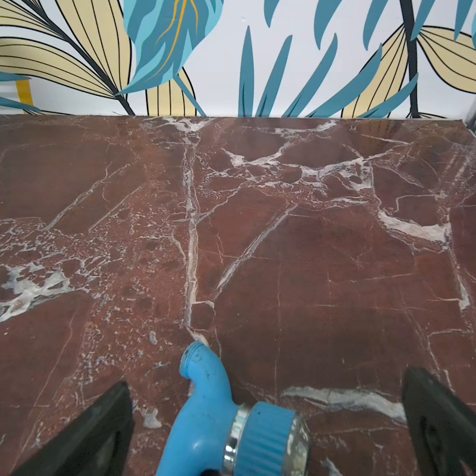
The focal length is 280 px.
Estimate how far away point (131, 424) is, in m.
0.092
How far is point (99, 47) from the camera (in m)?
0.374
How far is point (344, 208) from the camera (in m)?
0.278
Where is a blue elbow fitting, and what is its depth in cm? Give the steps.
Position in the image: (230, 438)
Edges: (181, 409), (308, 437)
Size in the image = √((308 - 181)² + (437 - 409)²) = 130 px
Actual size ≈ 6.7 cm
Depth = focal length · actual size / size in the image = 280 · 6.7 / 130 = 14.4 cm
